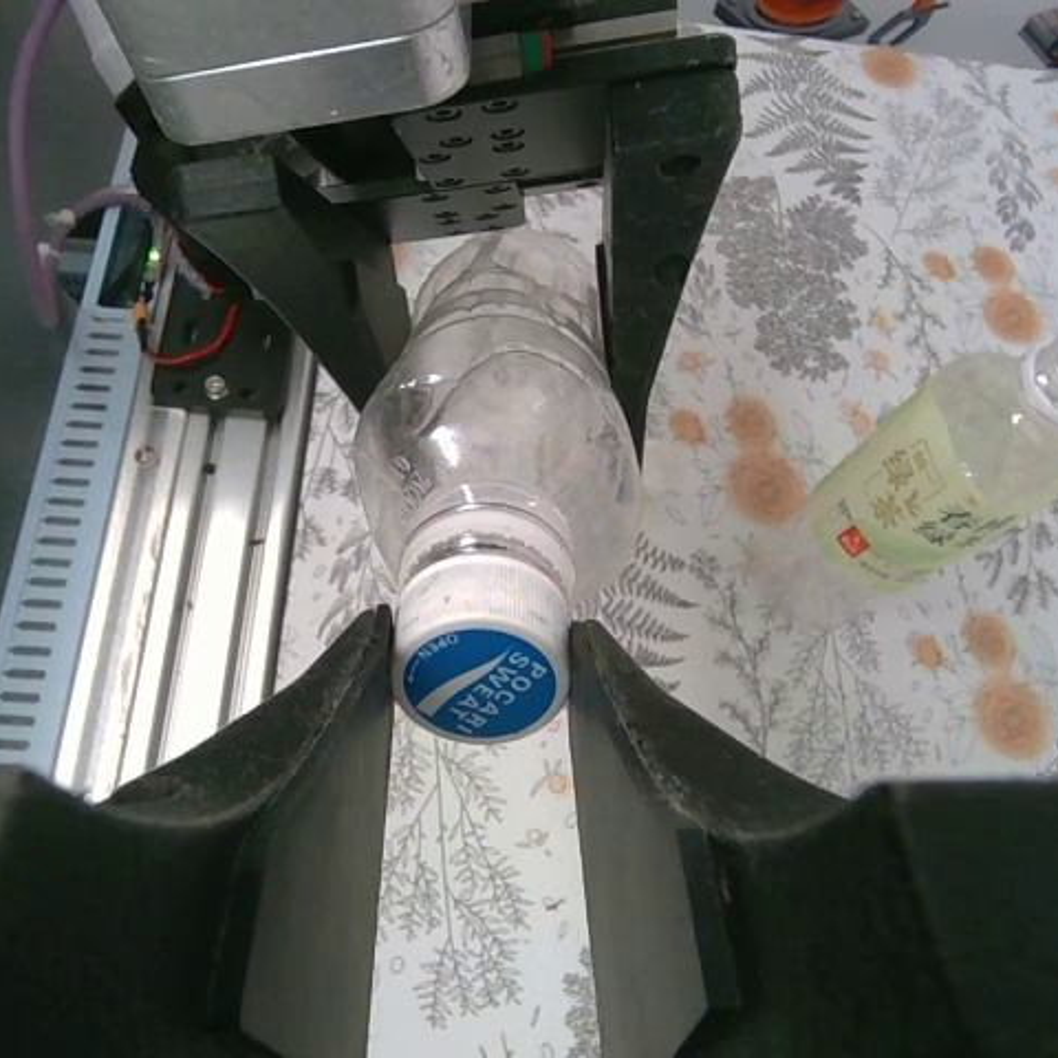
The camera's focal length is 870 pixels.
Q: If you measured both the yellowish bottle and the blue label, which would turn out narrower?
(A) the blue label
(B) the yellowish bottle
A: A
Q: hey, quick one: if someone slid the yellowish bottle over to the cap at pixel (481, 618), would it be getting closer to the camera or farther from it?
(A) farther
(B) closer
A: B
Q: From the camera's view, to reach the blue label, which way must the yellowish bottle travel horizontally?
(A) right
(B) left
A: B
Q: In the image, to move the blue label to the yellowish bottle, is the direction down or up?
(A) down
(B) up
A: B
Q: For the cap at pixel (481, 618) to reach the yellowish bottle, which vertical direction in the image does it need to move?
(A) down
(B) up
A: B
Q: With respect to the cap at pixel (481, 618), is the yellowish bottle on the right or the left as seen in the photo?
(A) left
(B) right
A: B
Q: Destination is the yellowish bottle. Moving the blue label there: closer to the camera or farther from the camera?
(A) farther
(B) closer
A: A
